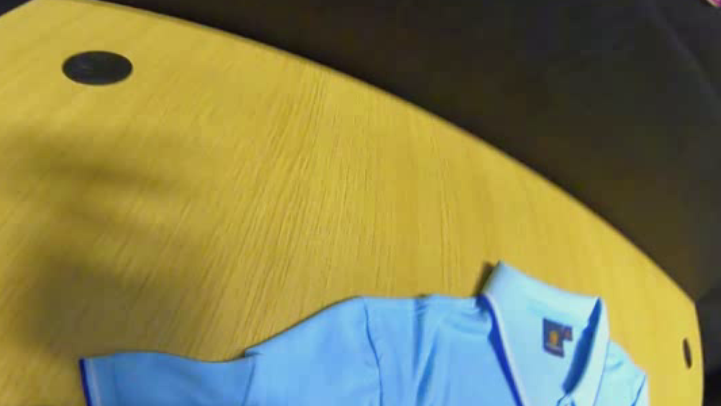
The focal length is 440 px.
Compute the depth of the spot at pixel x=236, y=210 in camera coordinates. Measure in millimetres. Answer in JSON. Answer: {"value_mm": 233}
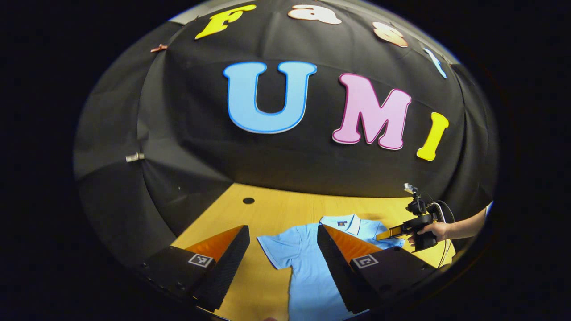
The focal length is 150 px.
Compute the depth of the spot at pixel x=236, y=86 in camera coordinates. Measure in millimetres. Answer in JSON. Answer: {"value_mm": 432}
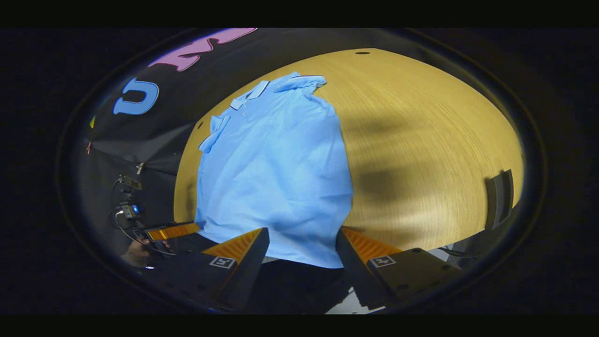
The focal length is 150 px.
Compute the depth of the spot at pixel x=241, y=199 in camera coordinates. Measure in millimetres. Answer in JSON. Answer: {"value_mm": 258}
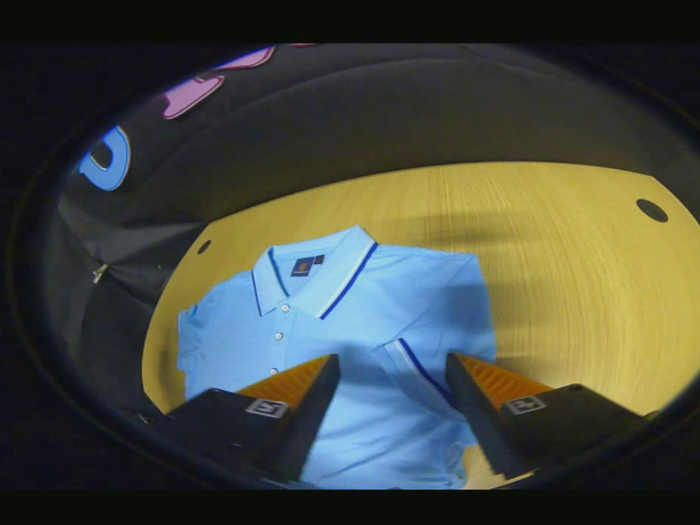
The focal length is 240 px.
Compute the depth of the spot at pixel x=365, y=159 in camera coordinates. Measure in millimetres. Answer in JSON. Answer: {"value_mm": 356}
